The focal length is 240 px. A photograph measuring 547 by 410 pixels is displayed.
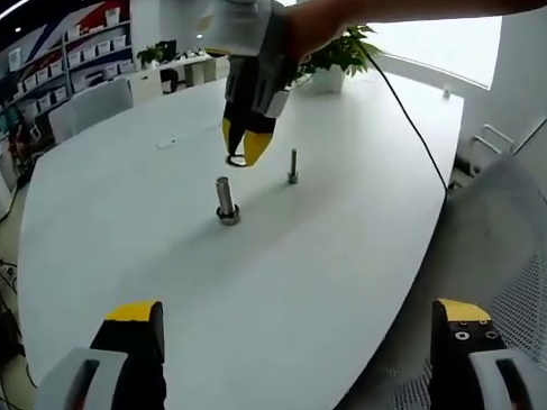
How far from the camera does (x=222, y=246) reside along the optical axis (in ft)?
0.964

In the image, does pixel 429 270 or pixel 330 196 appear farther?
pixel 330 196

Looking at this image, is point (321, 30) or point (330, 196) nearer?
point (321, 30)

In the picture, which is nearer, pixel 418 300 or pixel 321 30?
pixel 321 30

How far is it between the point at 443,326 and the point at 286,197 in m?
0.305

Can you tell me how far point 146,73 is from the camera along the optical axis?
1.976 metres

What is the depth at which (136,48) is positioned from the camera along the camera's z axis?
10.116 feet

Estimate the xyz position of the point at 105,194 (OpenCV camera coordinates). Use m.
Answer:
(-0.337, -0.019, 0.386)

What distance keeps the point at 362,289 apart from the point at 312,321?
0.224ft

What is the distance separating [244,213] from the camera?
13.39 inches

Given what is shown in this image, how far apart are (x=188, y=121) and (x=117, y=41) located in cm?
416.1

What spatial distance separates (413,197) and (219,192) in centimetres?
31.8

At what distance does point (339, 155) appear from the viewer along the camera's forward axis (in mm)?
470

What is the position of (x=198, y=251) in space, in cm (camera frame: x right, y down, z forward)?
(-9.6, 5.8, 28.8)

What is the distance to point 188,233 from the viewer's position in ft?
1.024

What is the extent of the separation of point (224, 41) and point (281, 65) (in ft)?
0.201

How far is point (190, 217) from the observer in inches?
13.25

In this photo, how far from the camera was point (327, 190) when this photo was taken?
37.8cm

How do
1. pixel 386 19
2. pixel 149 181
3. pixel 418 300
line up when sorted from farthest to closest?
pixel 149 181, pixel 418 300, pixel 386 19

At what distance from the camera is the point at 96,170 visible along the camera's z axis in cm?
46.7

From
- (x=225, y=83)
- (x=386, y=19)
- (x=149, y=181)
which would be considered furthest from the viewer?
(x=225, y=83)

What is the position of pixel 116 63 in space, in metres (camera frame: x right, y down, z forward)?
(-2.802, -2.424, 2.915)

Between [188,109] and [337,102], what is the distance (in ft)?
1.777
